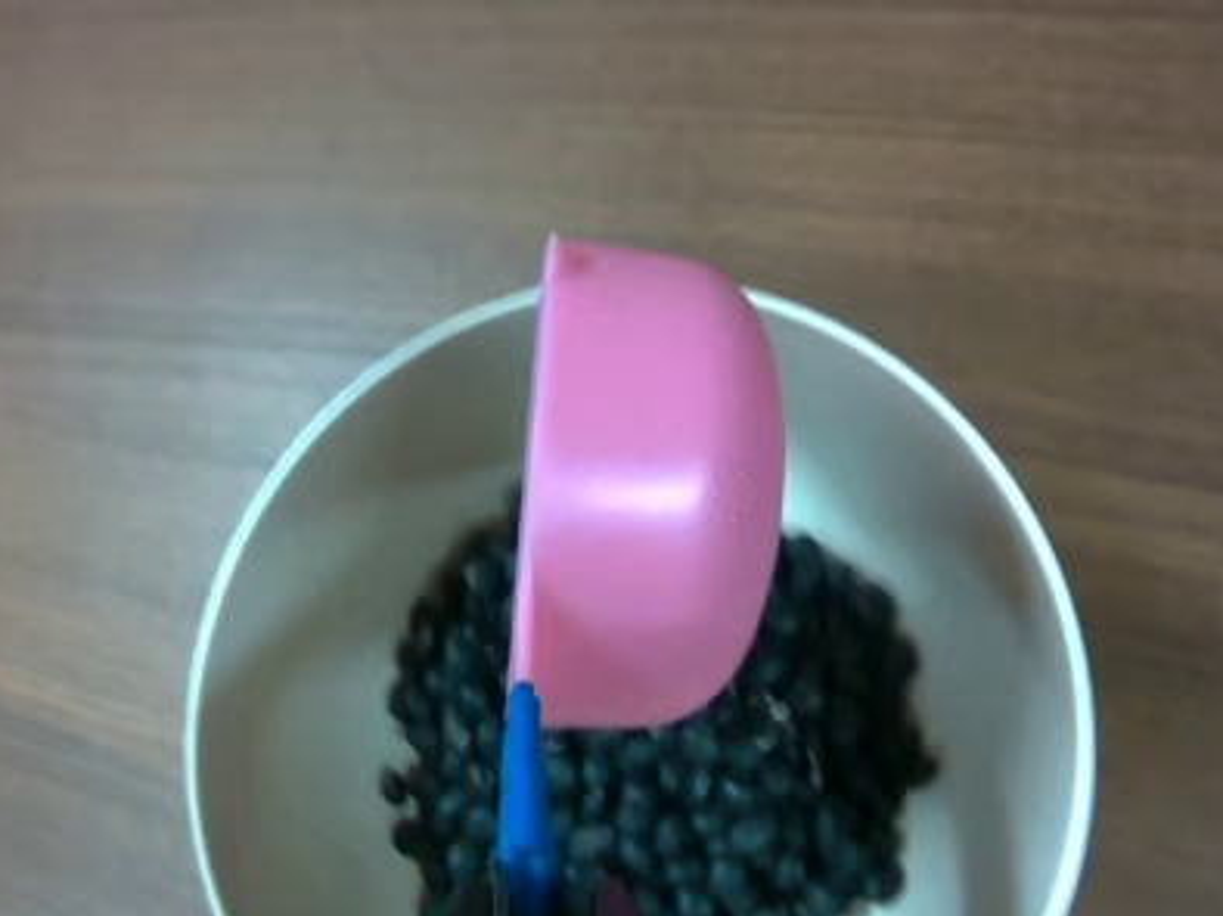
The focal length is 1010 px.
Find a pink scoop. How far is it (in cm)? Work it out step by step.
Position in the image: (659, 423)
Opposite edges: (633, 726), (672, 258)
Span in the image = sqrt((672 - 633)^2 + (726 - 258)^2) = 470 px
Physical span: about 6.3 cm
Depth = focal length * physical span / span in the image = 1010 * 6.3 / 470 = 13.5 cm
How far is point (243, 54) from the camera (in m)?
0.390
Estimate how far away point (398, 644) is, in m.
0.251
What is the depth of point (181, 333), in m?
0.368
